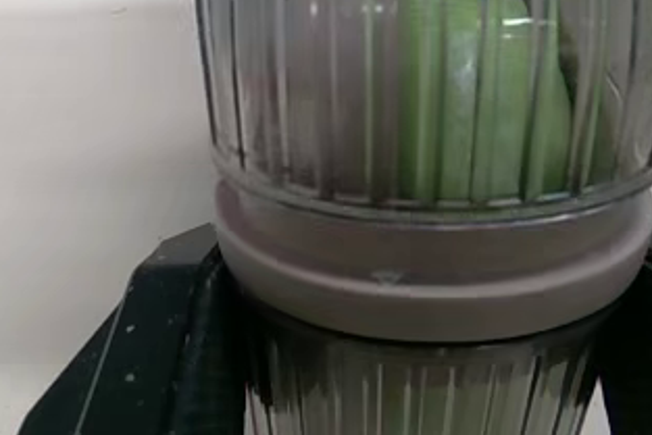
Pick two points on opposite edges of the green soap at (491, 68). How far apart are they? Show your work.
Physical size ≈ 1.2 cm
Edge pixels: (405, 68), (559, 68)
Apparent size = 559 - 405 = 154 px
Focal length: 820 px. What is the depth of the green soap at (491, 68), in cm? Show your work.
Distance from the camera = focal length × physical size / apparent size = 820 × 1.2 / 154 = 6.4 cm
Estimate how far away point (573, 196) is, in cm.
6.8
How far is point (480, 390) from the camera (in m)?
0.075
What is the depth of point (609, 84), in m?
0.067
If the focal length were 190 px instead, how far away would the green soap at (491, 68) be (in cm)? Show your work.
Distance from the camera = focal length × physical size / apparent size = 190 × 1.2 / 154 = 1.5 cm
